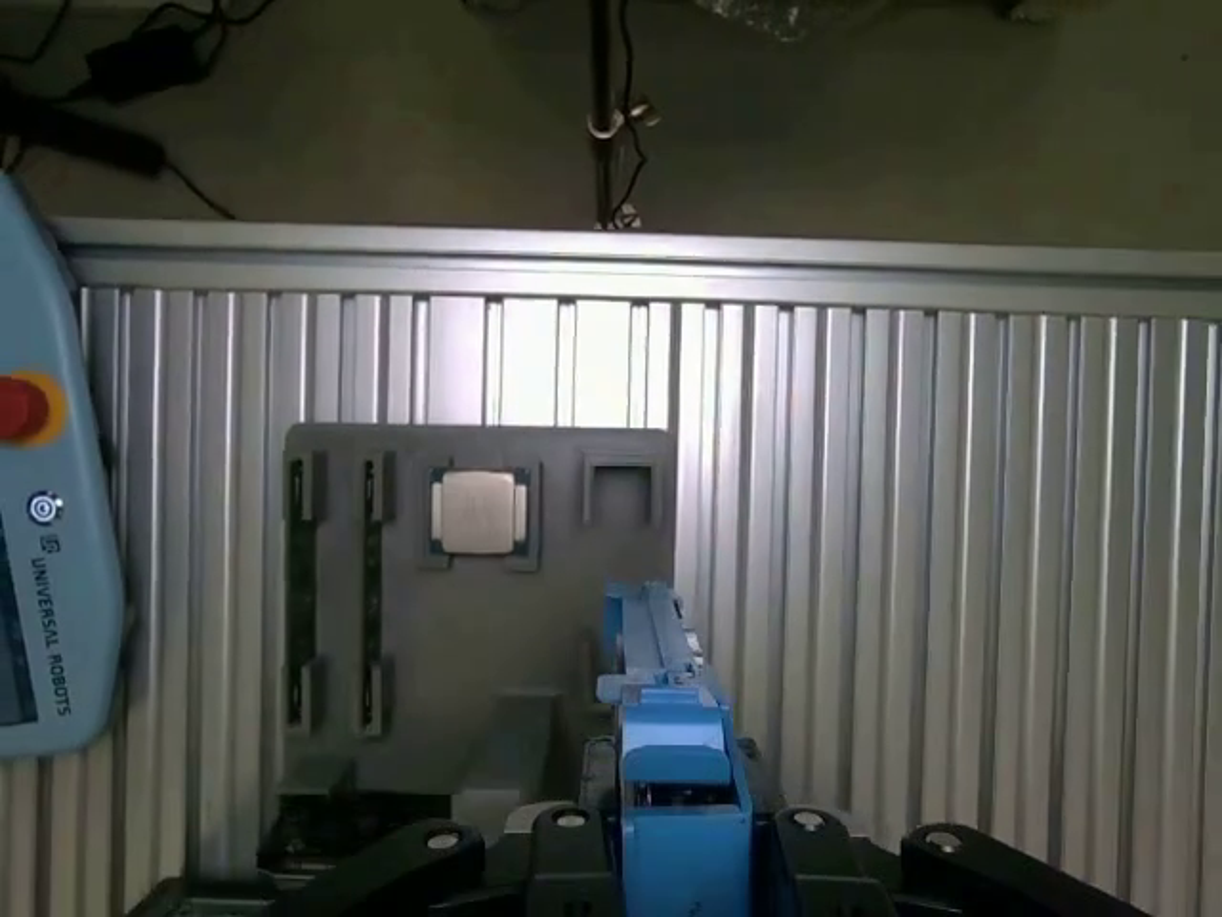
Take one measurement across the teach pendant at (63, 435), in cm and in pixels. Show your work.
True size ≈ 24.8 cm
Opposite edges: (63, 258), (63, 753)
Size in the image = 753 - 258 = 495 px
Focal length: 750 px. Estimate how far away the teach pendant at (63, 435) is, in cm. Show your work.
Distance from the camera = focal length * true size / size in the image = 750 * 24.8 / 495 = 37.6 cm
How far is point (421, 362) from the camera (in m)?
0.405
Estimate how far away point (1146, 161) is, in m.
1.259
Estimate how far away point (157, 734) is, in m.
0.404
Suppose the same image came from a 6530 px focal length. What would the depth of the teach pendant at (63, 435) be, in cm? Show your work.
Distance from the camera = focal length * true size / size in the image = 6530 * 24.8 / 495 = 327.2 cm
